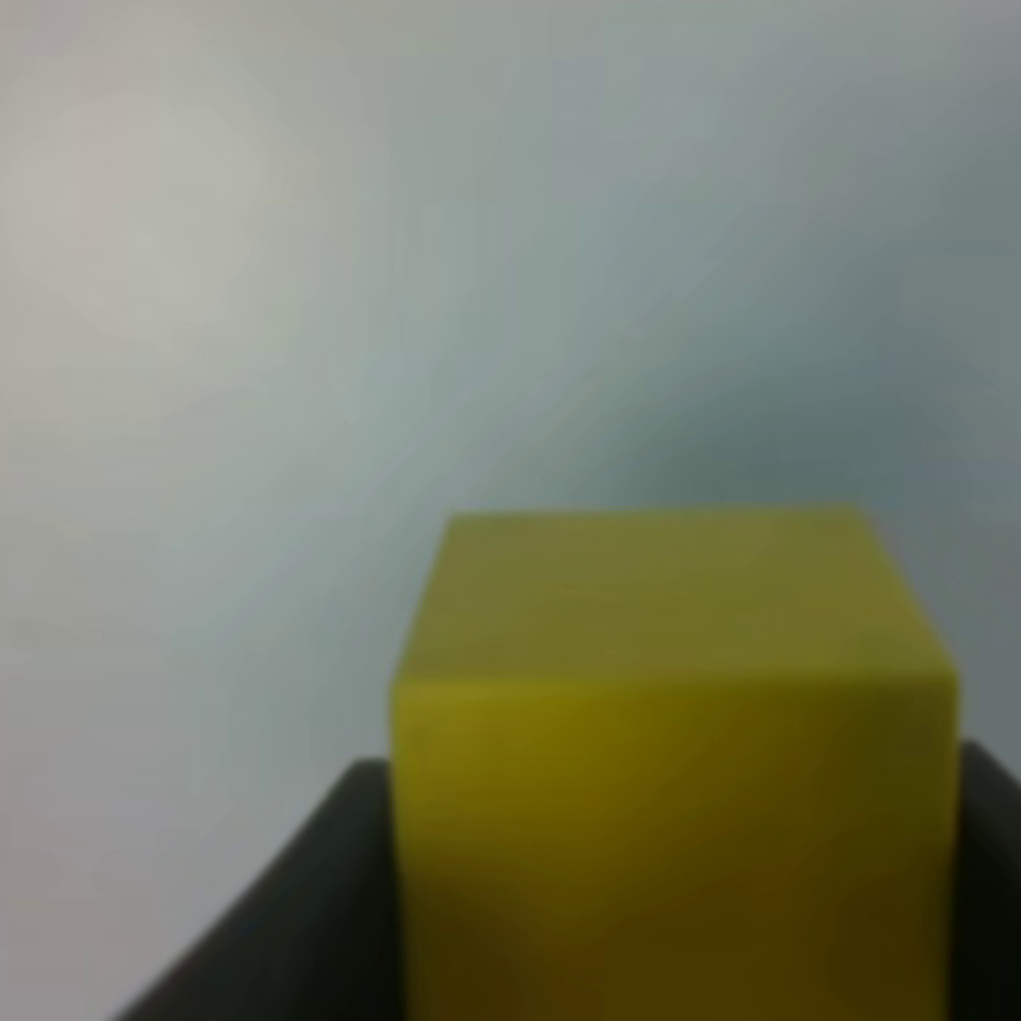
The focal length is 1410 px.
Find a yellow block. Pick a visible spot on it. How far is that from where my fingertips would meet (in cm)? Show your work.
Where the fingertips would meet: pixel (637, 817), depth ≈ 12.0 cm
Yellow block: pixel (678, 725), depth ≈ 10.5 cm
Forward = object depth - fingertip depth = 10.5 - 12.0 = -1.5 cm
Right of the fingertips ≈ 0.3 cm
Down from the fingertips ≈ -1.1 cm
Total distance = √(forward² + right² + down²) = √((-1.5)² + 0.3² + (-1.1)²) = 1.9 cm
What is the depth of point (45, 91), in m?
0.213
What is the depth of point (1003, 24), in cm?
22.4
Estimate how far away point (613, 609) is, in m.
0.119
